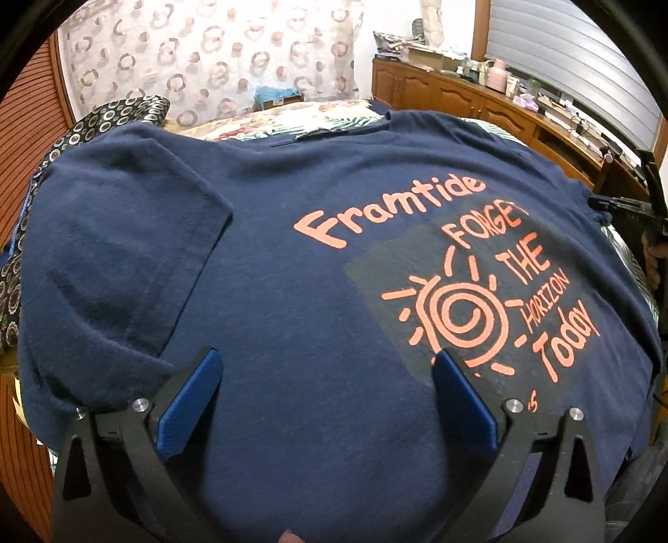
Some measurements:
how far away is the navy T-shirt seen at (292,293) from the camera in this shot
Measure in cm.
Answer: around 13 cm
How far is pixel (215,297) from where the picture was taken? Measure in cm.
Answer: around 13 cm
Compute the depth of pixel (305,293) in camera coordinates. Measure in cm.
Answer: around 13 cm
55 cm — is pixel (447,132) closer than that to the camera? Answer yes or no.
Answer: yes
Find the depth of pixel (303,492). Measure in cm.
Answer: around 7 cm
